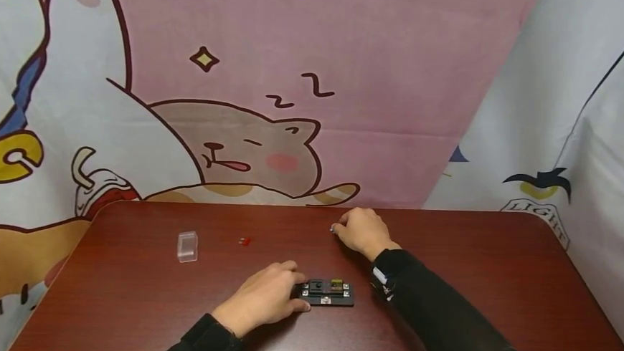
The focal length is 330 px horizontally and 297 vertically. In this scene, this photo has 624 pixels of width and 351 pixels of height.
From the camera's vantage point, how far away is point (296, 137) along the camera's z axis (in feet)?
1.95

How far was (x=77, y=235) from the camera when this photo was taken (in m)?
0.66

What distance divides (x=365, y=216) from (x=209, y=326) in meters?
0.33

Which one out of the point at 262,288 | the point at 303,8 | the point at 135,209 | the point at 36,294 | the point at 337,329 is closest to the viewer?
the point at 303,8

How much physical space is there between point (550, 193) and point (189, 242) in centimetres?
75.9

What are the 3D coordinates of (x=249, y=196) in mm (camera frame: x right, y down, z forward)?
(-140, 54, 743)

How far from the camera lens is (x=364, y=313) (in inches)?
22.27

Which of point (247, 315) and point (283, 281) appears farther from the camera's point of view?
point (283, 281)

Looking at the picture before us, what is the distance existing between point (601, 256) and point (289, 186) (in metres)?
0.58

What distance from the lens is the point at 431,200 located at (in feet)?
2.42

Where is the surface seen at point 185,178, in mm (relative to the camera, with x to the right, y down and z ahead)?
(-267, 9, 701)

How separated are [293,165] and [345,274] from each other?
0.25 m

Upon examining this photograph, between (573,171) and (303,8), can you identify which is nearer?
(303,8)

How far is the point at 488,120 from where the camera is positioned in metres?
0.57

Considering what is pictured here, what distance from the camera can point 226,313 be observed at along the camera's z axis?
0.44 metres

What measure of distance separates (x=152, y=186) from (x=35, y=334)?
0.35m

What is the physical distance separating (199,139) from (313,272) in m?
0.35

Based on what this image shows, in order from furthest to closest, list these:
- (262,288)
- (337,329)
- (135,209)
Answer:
(135,209) > (337,329) > (262,288)

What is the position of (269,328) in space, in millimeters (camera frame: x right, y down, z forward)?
(-73, 289, 544)

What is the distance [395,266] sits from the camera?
0.50m

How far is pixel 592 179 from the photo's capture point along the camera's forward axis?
1.874ft

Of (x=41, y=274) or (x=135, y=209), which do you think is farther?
(x=135, y=209)

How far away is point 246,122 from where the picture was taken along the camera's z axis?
22.96 inches
